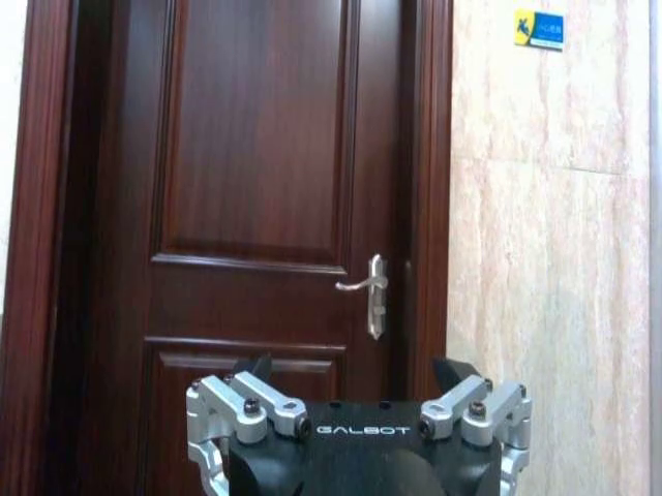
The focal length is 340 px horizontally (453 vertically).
Please tell me the depth of the surface at (300, 385) as seen from the camera. Answer in inches. Use a full sentence. Answer: The camera is separated from the surface at (300, 385) by 30.1 in.
In this picture, how far from the camera is the dark door located at (259, 207) (inches)? Use a full sentence. Answer: The camera is separated from the dark door located at (259, 207) by 30.4 in.
Estimate the distance from the camera to the surface at (428, 228). Answer in inches. Use a full sentence. Answer: Along the camera's viewing axis, the surface at (428, 228) is 27.6 in out.
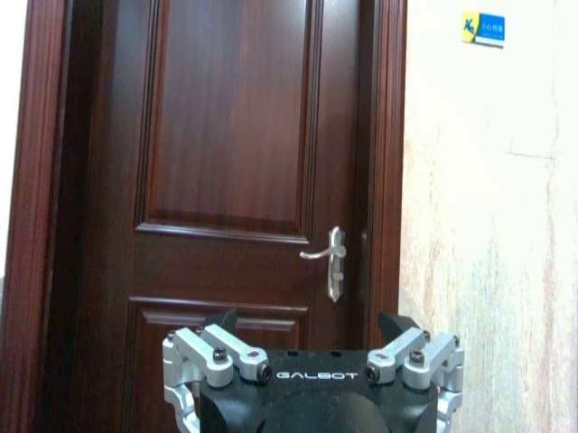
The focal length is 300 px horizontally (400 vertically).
Please tell me the depth of the door located at (236, 179) as seen from the camera. Answer in inches. Use a full sentence. Answer: The camera is separated from the door located at (236, 179) by 29.9 in.
In this picture, how far from the camera is the surface at (23, 254) (inches)? Use a full sentence. Answer: The camera is separated from the surface at (23, 254) by 23.2 in.
Estimate the distance from the camera to the surface at (479, 260). Answer in inches. Use a full sentence. Answer: Along the camera's viewing axis, the surface at (479, 260) is 28.4 in out.
